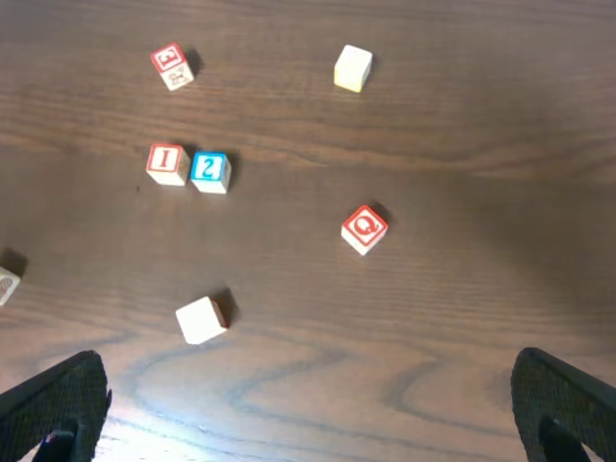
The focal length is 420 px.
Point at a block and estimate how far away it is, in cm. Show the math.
Location: (365, 226)
Edge pixels: (350, 243), (377, 216)
Size in the image = sqrt((377 - 350)^2 + (243 - 216)^2) = 38 px
Real size: about 3.5 cm
Depth = focal length * real size / size in the image = 420 * 3.5 / 38 = 38.7 cm
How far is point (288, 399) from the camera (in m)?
0.363
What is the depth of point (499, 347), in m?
0.365
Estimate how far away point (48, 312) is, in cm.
39.7
